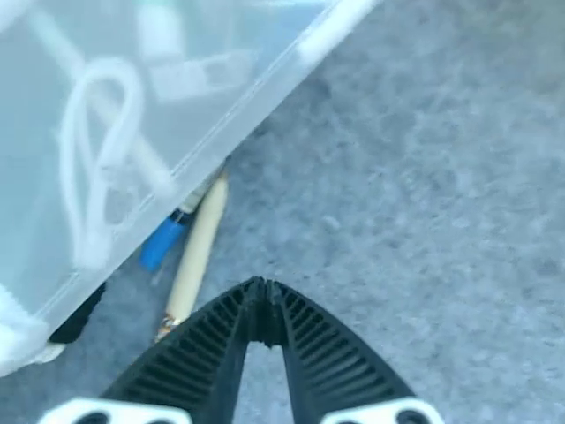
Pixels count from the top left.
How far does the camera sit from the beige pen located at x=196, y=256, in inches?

approx. 6.9 inches

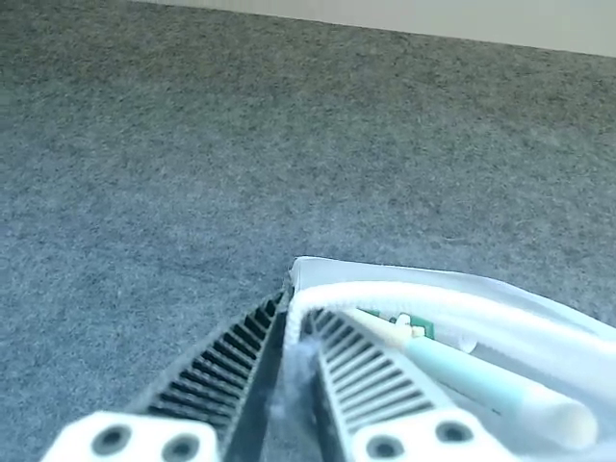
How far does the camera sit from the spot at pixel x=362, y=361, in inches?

approx. 4.1 inches

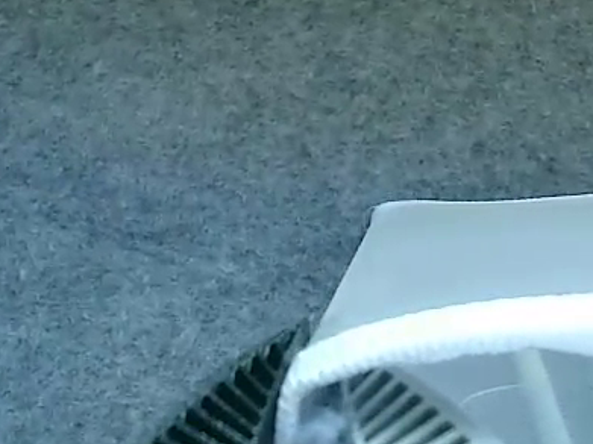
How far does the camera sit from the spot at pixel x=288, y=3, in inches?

approx. 13.8 inches

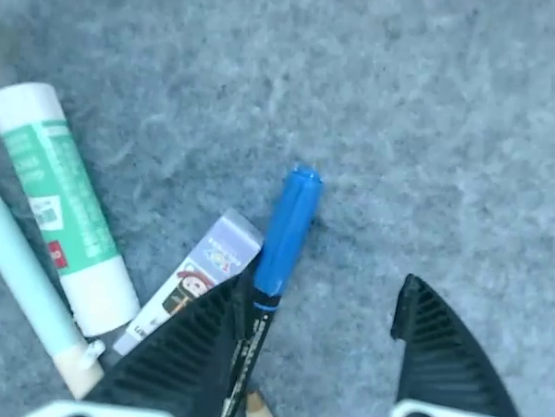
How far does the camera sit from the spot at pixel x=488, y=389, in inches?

approx. 3.3 inches

